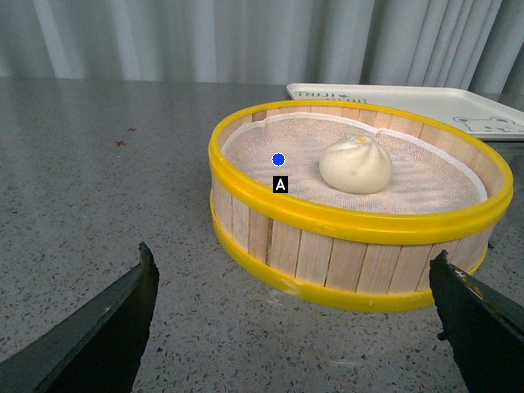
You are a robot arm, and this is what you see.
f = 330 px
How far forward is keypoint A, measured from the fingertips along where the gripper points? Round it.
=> Looks like 0.21 m.
